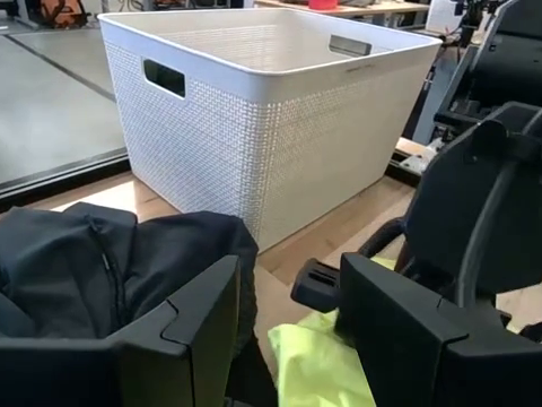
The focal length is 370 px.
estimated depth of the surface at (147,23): 48.2cm.
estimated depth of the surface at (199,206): 45.1cm.
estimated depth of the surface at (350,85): 38.4cm.
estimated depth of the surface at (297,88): 32.1cm.
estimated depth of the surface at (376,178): 61.7cm.
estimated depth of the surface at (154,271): 32.6cm.
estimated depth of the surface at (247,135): 33.3cm.
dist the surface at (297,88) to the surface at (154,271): 20.7cm.
